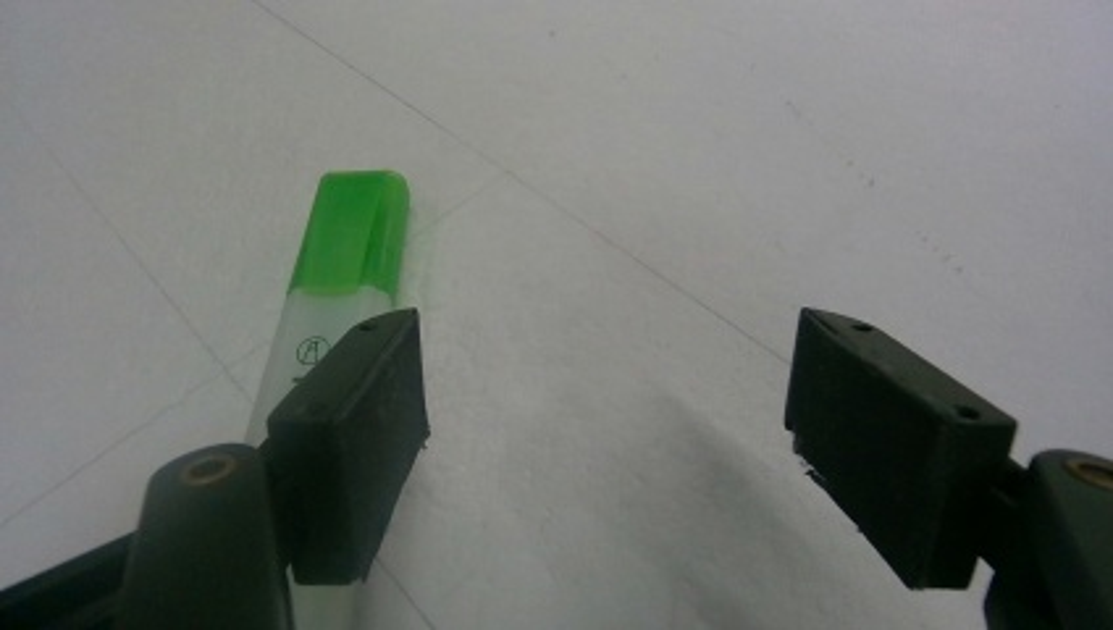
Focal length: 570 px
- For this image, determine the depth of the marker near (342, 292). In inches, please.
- 5.2 in
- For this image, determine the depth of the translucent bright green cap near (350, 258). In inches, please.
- 5.4 in
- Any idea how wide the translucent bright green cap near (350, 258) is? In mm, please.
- 24 mm
